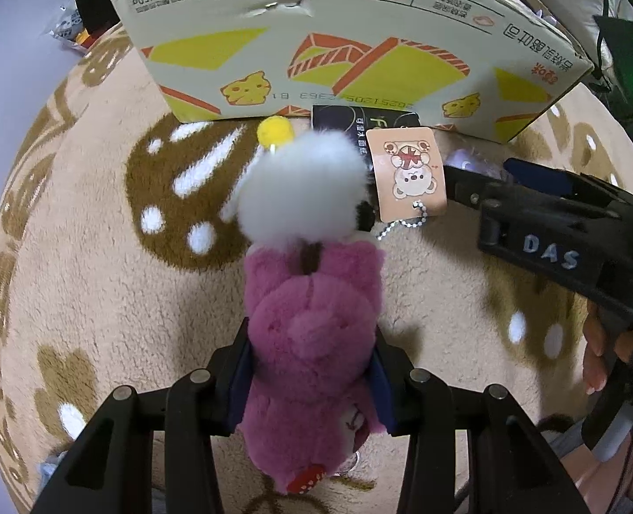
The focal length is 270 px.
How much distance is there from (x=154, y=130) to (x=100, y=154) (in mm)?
51

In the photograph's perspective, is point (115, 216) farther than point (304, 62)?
Yes

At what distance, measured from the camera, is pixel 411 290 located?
14.1 centimetres

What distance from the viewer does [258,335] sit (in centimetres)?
9.2

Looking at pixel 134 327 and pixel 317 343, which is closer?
pixel 317 343

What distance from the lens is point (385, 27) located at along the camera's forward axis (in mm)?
81

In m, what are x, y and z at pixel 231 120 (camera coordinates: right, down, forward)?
(-0.054, -0.088, 0.152)

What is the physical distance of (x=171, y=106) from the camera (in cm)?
12.7

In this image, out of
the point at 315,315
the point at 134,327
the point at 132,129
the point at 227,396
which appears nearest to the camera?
the point at 227,396

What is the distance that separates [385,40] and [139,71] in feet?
0.72

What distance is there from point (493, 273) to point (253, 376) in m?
0.15

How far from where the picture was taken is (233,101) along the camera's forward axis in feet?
0.43

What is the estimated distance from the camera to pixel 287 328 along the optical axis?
0.09 m

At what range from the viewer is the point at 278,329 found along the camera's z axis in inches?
3.52

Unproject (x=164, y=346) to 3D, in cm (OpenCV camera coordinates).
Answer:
(-8.3, 4.9, 12.6)

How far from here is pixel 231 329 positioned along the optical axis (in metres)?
0.13

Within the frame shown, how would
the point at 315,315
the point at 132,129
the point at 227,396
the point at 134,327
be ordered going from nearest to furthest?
the point at 227,396, the point at 315,315, the point at 134,327, the point at 132,129

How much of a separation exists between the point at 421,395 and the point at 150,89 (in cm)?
25.5

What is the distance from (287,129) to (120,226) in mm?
120

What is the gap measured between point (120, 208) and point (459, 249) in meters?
0.21

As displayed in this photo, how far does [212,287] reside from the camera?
135 millimetres

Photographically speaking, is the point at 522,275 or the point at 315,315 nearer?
the point at 315,315

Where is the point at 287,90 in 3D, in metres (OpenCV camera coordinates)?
(-0.015, -0.090, 0.126)
